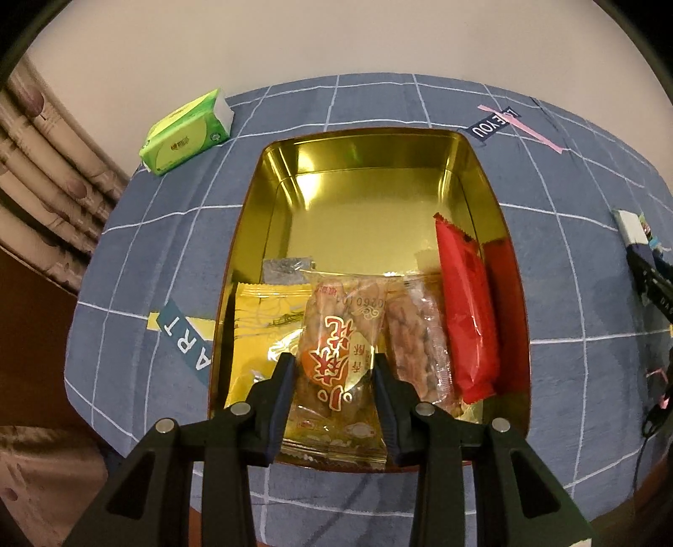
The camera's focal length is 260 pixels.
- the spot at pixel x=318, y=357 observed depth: 0.111 meters.
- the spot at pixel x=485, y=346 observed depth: 0.116 meters.
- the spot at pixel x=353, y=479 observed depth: 0.136 meters.
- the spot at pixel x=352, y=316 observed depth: 0.118 meters.
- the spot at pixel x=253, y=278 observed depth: 0.182 meters.
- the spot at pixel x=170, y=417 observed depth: 0.170 meters.
